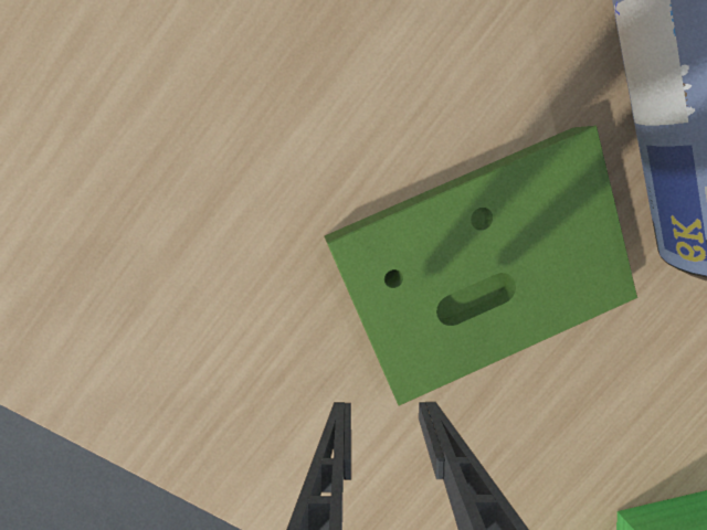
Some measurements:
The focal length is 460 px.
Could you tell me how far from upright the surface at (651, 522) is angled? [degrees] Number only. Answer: 0
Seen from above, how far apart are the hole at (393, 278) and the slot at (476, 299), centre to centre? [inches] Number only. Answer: 1.3
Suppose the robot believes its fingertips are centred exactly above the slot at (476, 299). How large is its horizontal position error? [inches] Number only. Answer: 1.9
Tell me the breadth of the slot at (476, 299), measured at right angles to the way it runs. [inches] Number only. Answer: 0.5
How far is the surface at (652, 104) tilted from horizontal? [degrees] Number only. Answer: 84
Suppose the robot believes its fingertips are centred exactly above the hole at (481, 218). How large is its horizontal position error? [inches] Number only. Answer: 2.6
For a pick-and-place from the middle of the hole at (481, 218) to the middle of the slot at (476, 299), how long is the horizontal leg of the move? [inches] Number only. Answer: 1.2
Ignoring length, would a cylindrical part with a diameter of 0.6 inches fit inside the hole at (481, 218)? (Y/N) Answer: N
